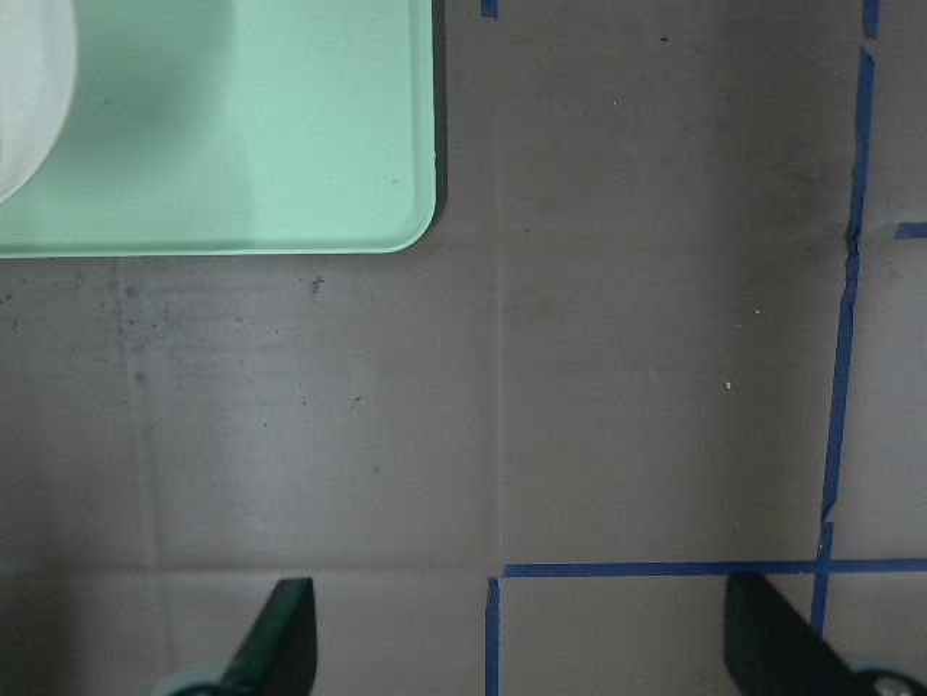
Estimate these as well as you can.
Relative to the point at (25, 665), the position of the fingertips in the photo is higher.
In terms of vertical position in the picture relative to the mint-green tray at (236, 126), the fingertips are further down.
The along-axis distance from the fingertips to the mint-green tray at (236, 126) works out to 28.1 cm.
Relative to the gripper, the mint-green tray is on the left.
